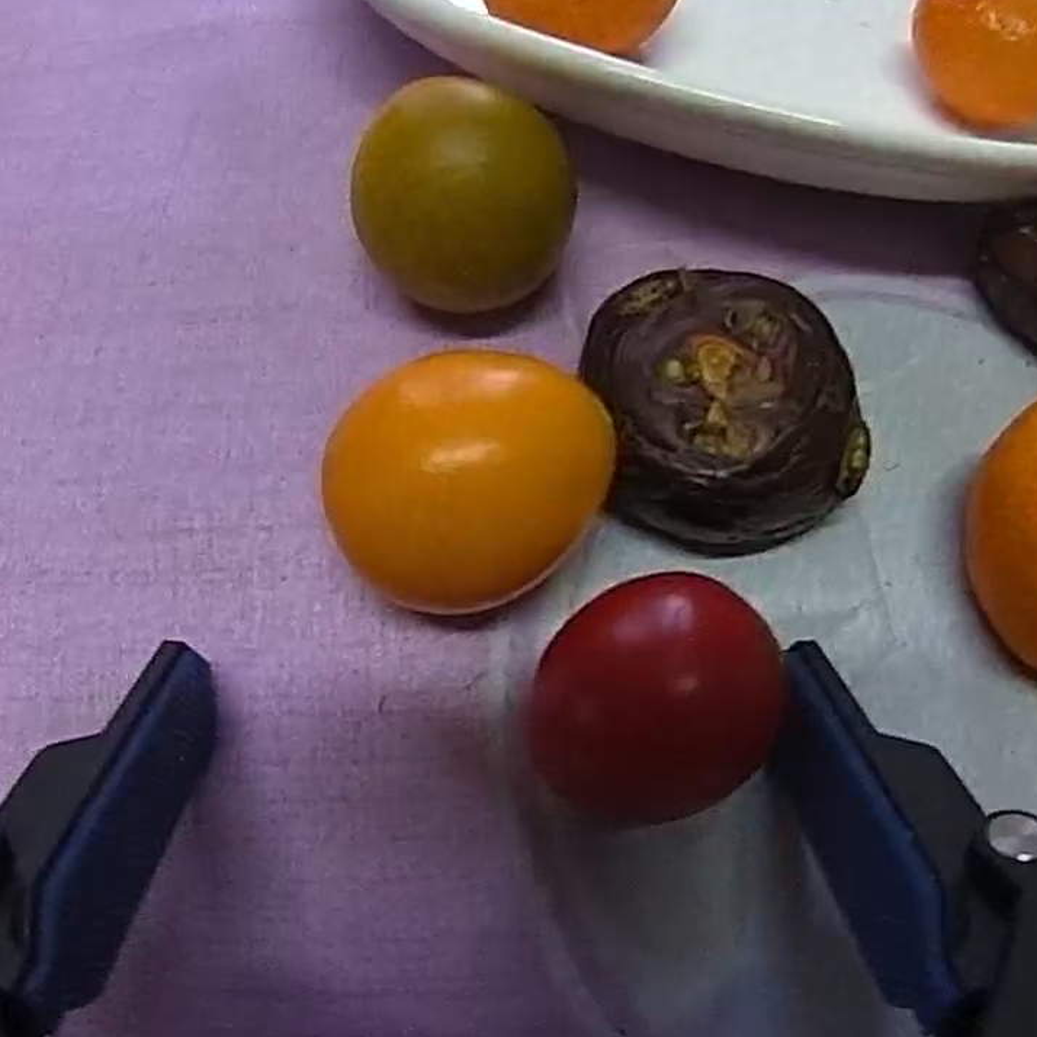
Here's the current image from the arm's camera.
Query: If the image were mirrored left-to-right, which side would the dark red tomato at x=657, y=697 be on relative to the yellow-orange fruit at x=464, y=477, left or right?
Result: left
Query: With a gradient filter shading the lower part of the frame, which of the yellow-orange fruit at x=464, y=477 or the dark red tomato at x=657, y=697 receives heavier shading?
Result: the dark red tomato
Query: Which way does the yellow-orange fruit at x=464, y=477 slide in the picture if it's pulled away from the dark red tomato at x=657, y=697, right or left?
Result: left
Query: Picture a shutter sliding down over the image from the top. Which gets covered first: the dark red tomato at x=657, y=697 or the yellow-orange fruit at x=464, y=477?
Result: the yellow-orange fruit
